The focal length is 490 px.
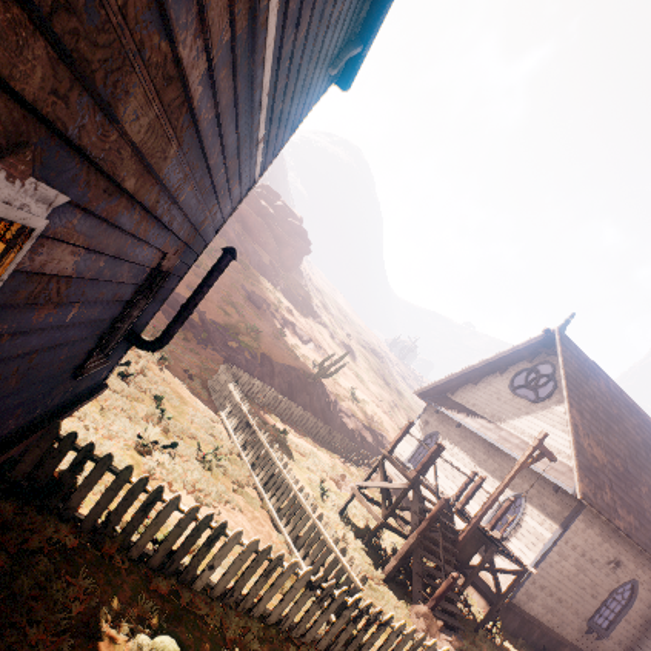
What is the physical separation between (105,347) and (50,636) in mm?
3107

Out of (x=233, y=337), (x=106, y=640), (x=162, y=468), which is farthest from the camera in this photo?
(x=233, y=337)

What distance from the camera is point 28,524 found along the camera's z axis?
5.25 metres

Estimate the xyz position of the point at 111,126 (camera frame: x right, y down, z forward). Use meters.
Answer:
(-1.00, -0.92, 2.25)

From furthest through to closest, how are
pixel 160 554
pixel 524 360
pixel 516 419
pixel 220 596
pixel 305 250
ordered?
pixel 305 250 > pixel 524 360 > pixel 516 419 > pixel 220 596 > pixel 160 554

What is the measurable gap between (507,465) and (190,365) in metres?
12.9

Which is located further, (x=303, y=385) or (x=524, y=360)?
(x=303, y=385)

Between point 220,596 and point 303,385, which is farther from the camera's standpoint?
point 303,385

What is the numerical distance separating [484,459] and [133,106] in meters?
20.7

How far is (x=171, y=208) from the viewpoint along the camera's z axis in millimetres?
4192

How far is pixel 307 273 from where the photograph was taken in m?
64.7

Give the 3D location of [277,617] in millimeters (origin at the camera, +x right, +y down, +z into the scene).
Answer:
(-712, 4219, 6895)

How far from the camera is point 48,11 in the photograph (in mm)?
1398

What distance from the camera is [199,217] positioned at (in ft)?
18.0

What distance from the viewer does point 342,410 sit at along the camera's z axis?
96.5 ft

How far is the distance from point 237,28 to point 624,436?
21891 mm

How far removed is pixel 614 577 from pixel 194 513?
55.9ft

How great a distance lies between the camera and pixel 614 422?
2011 cm

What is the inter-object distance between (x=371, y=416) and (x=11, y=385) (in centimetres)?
3053

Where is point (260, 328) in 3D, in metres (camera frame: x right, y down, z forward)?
(-4.07, 0.25, 29.80)

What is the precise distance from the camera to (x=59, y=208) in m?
2.30

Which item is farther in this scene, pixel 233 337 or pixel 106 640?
pixel 233 337

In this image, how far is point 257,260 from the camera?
152ft
